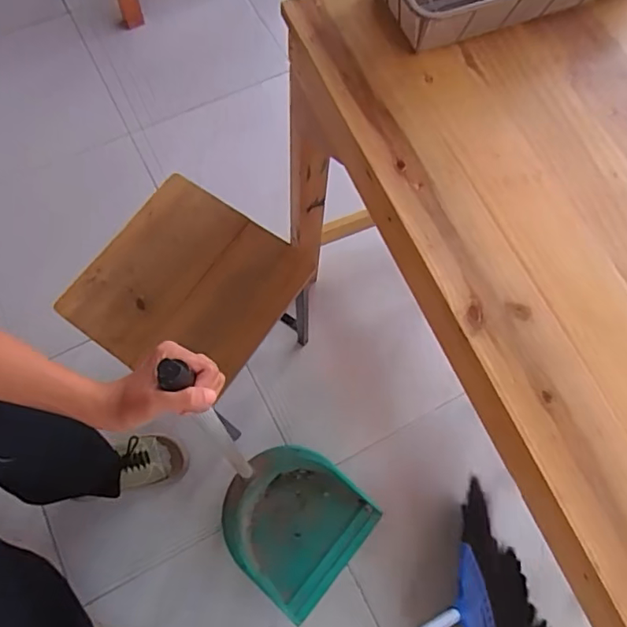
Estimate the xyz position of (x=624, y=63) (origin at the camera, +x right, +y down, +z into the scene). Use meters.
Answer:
(0.339, -0.274, 0.588)

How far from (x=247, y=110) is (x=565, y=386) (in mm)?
1200

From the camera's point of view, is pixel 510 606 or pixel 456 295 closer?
pixel 456 295

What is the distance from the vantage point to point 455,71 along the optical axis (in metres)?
0.574

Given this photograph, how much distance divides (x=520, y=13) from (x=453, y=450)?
82.3cm

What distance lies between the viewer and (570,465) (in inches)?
17.85

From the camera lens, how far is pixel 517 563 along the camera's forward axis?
1.095 metres

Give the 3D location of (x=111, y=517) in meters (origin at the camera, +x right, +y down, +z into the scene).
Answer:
(-0.396, 0.396, 1.069)

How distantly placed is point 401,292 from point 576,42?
665 millimetres

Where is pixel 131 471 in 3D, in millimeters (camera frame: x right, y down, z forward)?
(-359, 308, 1070)

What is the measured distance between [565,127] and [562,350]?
0.238 metres

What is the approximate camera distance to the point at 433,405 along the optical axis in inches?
45.81

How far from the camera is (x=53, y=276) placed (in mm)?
1387

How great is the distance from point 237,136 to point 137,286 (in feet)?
2.499

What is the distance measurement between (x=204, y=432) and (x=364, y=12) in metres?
0.831

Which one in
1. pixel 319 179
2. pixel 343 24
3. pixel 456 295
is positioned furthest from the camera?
pixel 319 179

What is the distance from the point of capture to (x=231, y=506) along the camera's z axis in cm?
98.1

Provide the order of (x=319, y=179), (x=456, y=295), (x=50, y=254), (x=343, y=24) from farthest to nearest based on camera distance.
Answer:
(x=50, y=254), (x=319, y=179), (x=343, y=24), (x=456, y=295)

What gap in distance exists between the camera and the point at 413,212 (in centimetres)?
51.8

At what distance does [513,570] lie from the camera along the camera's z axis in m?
1.094

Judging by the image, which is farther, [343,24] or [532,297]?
[343,24]

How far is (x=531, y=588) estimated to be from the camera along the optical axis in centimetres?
108.4

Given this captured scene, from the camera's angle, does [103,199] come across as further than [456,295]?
Yes
